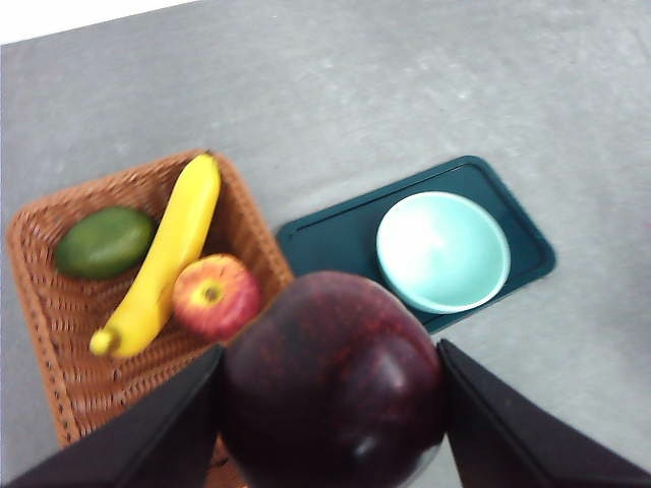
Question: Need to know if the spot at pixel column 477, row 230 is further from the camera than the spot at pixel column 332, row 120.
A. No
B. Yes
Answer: A.

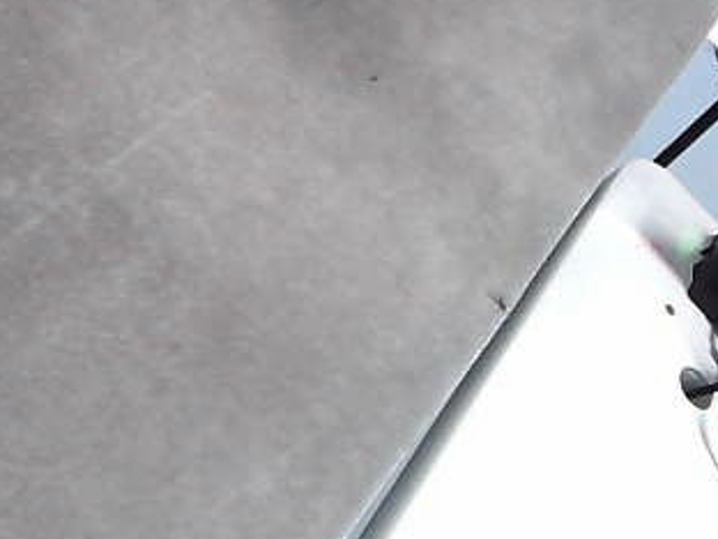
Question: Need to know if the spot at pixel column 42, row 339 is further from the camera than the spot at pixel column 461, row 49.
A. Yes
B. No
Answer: B.

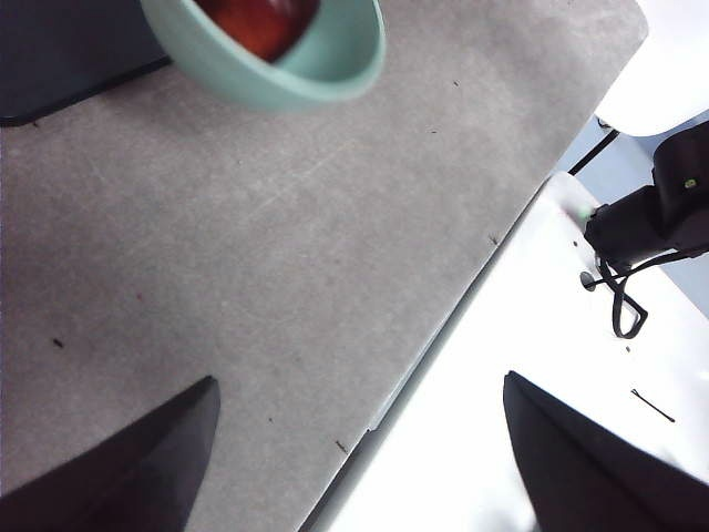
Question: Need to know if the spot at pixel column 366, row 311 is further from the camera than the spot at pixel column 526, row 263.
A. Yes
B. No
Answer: B.

